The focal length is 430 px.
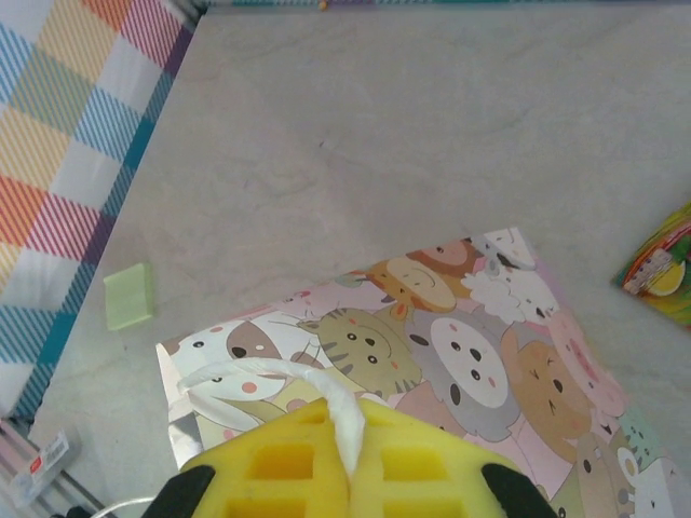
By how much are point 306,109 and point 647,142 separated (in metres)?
0.373

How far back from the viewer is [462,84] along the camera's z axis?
463 millimetres

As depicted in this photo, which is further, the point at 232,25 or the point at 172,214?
the point at 232,25

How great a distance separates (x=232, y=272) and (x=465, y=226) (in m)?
0.287

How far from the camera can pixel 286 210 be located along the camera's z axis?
521mm

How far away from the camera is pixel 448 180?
1.456ft

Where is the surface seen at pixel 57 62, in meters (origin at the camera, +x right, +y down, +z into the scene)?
(-0.392, -0.275, 0.582)

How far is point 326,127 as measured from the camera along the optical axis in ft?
1.726

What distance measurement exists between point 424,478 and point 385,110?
477 millimetres

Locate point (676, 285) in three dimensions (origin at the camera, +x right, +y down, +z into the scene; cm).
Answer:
(25.5, 1.9, 31.9)

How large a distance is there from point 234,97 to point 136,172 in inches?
8.07

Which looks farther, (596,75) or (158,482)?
(158,482)

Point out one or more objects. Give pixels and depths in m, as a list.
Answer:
- note (131, 295): 0.584 m

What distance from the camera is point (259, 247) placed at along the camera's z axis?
52.4 cm

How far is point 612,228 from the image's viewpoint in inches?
14.55

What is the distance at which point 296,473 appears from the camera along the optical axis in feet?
0.235

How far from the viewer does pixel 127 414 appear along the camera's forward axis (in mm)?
547

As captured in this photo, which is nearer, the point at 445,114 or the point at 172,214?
the point at 445,114
